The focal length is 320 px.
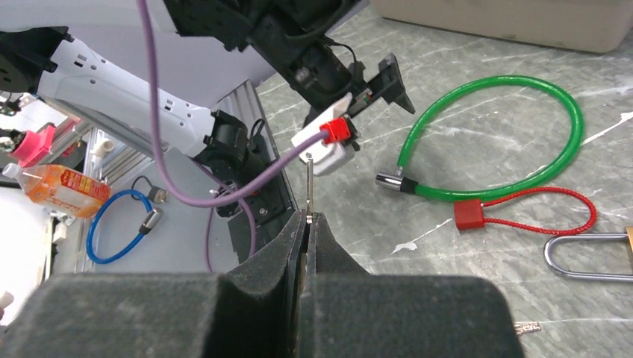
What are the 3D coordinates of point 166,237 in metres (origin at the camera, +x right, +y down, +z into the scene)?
(-0.315, 0.122, 0.654)

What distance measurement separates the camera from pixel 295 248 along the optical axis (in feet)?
0.319

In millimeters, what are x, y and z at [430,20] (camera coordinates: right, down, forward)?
(186, -271, 555)

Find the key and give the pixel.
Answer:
(308,187)

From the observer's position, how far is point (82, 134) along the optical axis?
3.776 ft

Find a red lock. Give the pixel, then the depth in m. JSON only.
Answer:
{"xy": [469, 215], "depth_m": 0.382}

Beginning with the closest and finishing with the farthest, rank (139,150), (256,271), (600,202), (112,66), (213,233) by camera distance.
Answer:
(256,271)
(600,202)
(112,66)
(213,233)
(139,150)

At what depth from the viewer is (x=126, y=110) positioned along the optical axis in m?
0.412

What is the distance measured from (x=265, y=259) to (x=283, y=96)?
0.637m

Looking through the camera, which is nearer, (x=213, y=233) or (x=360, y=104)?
(x=360, y=104)

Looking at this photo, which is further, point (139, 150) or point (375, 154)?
point (139, 150)

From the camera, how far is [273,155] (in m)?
0.613

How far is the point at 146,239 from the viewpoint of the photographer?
683mm

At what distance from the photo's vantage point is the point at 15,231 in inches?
93.98

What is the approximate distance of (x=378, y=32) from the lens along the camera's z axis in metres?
0.642

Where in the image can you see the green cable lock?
(573, 127)

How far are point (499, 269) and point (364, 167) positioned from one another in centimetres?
23.1

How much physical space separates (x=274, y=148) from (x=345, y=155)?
0.358 meters

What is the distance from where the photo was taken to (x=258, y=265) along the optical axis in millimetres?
84

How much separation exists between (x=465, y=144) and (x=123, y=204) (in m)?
0.769
